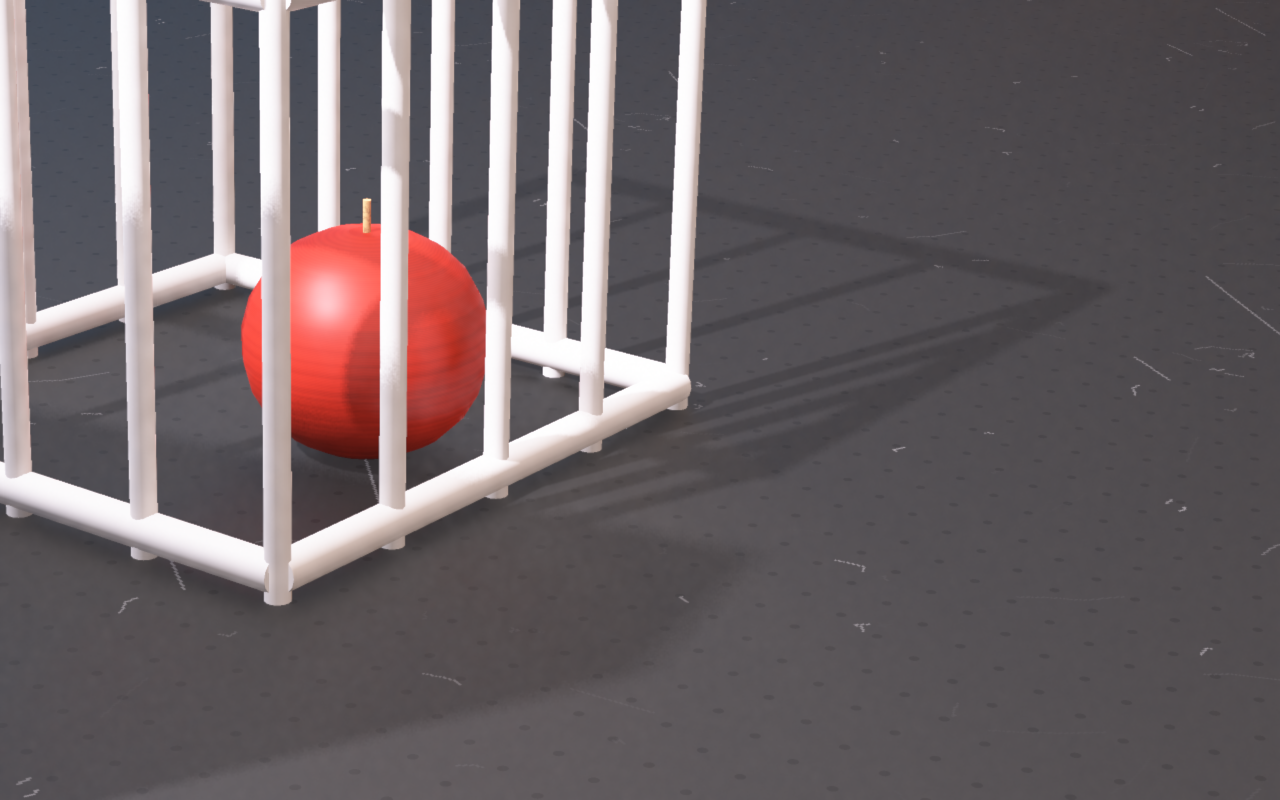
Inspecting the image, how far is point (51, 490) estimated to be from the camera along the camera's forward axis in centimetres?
80.5

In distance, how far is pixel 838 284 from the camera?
1062 millimetres

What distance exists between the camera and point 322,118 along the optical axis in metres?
0.976

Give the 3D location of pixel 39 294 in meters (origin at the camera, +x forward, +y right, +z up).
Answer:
(1.013, -0.218, 0.038)

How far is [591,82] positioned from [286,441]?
0.539 feet

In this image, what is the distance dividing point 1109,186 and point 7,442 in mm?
567

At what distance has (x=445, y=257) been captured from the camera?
858mm

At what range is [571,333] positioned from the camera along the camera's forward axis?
0.995 m

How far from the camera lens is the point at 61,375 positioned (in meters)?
0.933

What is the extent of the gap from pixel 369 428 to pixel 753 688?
0.172 m

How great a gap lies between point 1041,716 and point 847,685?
5.1 cm

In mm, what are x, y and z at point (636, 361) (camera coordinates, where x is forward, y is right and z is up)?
(930, -1, 13)

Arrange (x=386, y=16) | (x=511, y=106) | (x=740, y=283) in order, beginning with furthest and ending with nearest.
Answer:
1. (x=740, y=283)
2. (x=511, y=106)
3. (x=386, y=16)

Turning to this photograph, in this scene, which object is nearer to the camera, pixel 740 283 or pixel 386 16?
pixel 386 16

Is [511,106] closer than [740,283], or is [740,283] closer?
[511,106]

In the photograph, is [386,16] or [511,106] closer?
[386,16]

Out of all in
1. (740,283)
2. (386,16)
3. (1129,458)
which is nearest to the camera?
(386,16)

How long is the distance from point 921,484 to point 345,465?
18.0 cm

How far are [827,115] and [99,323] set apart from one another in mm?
450

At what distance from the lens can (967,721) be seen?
2.348 ft

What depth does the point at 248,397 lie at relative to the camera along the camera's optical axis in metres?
0.920

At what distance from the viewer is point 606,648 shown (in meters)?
0.748

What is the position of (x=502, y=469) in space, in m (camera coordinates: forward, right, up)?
(0.840, -0.041, -0.021)
